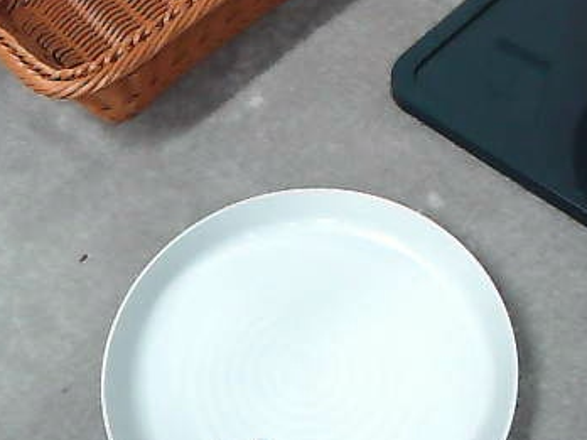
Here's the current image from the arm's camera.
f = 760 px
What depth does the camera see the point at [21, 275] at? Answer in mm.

about 406 millimetres

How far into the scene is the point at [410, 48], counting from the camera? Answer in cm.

about 45.1 centimetres

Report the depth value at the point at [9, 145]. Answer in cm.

about 46.1 centimetres

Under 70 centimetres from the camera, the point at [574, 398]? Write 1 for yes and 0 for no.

1

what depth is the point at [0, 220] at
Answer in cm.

about 42.9 centimetres

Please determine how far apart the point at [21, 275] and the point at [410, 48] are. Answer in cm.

about 25.4 centimetres

